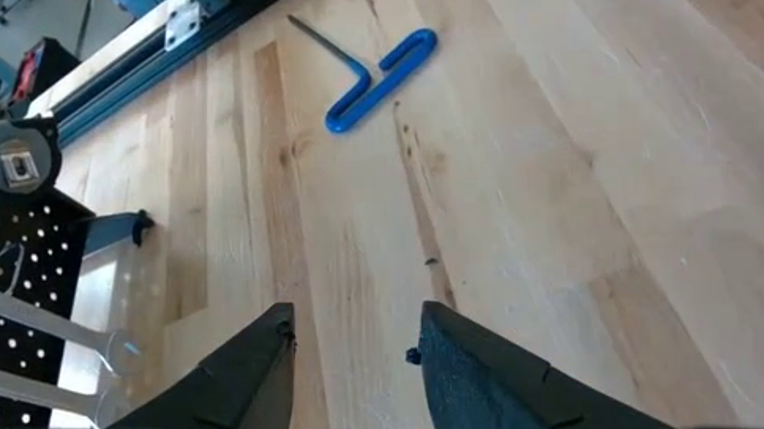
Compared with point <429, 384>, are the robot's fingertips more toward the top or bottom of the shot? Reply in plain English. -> The robot's fingertips are closer to the top edge than point <429, 384>.
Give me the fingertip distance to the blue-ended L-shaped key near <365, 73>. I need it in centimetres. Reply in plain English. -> The blue-ended L-shaped key near <365, 73> is located 33.0 centimetres from the end effector's fingertips.
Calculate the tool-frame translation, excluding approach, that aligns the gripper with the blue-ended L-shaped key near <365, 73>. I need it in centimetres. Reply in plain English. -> The in-plane displacement from the gripper axis to the blue-ended L-shaped key near <365, 73> amounts to 2.6 centimetres to the right and 4.0 centimetres up.
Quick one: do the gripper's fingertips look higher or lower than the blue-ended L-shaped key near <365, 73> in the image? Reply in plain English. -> In the image, the gripper's fingertips appear lower than the blue-ended L-shaped key near <365, 73>.
